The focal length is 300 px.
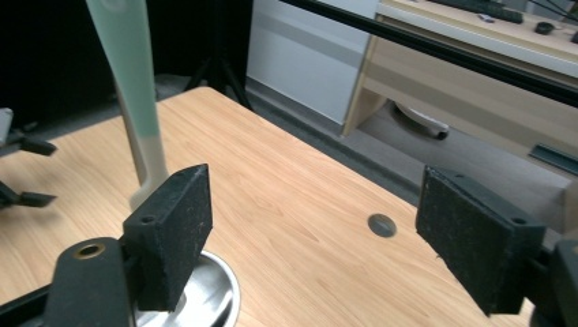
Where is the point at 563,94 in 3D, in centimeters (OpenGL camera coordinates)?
(71.7, 17.8, -76.7)

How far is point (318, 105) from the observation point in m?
1.724

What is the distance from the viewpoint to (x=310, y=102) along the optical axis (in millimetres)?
1751

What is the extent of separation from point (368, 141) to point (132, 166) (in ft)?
4.737

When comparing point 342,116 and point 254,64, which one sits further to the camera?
point 254,64

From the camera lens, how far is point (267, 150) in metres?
0.608

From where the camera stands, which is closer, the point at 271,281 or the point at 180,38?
the point at 271,281

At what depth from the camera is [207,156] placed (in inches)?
22.39

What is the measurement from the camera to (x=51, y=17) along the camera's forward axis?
1.235 metres

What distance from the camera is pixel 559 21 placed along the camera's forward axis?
1520mm

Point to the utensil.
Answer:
(128, 87)

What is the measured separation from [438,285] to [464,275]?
0.418 meters

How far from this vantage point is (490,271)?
0.070m

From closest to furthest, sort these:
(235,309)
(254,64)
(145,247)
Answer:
(145,247)
(235,309)
(254,64)

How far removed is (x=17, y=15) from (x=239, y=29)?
35.43 inches

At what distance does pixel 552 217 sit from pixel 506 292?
1901 millimetres

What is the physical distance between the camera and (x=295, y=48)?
1634mm

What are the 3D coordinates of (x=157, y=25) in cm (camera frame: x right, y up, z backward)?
(-70.9, 74.7, -159.3)
